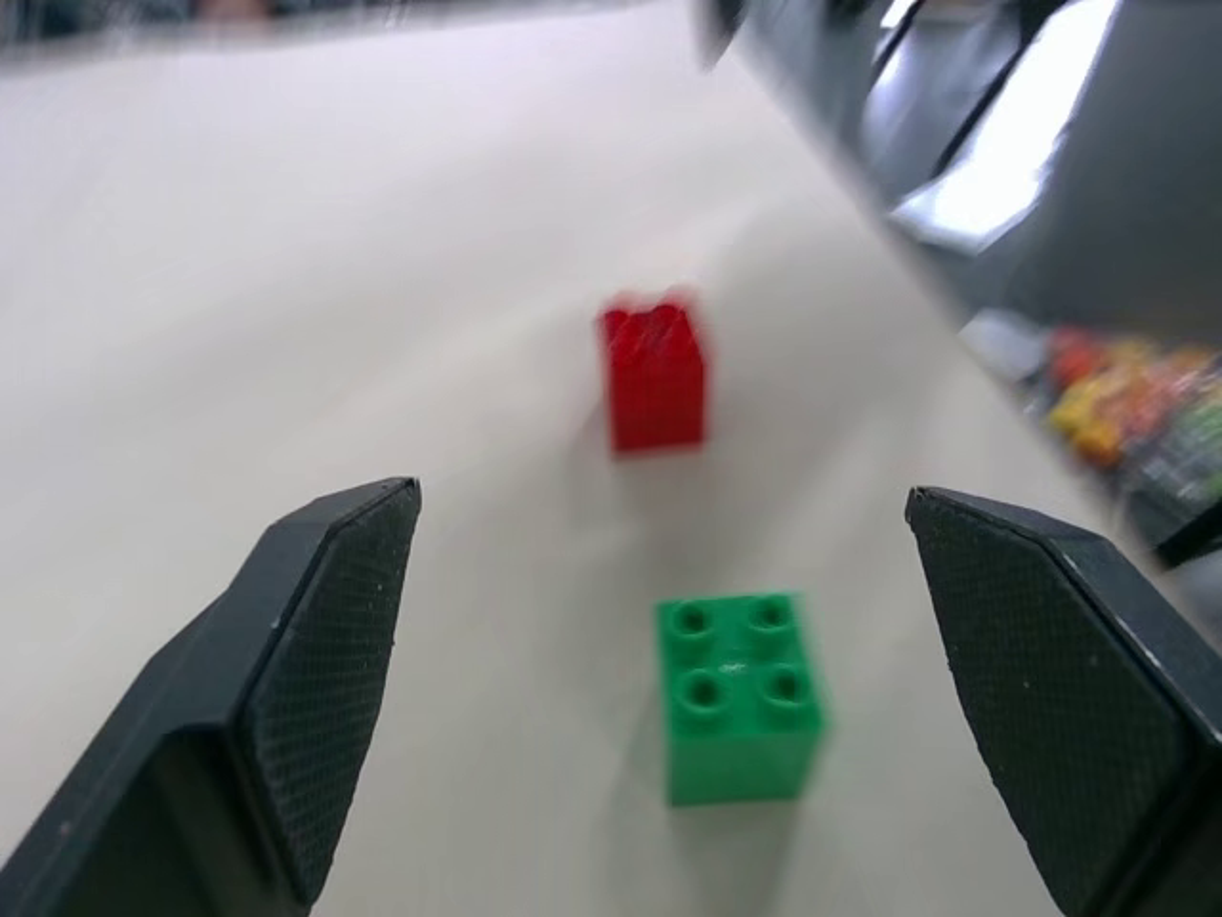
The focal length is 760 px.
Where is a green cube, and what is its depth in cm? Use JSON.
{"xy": [739, 686], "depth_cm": 15.1}
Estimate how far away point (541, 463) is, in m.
0.248
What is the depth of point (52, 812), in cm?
5.3
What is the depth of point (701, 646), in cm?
15.7
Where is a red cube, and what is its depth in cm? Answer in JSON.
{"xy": [655, 371], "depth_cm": 22.8}
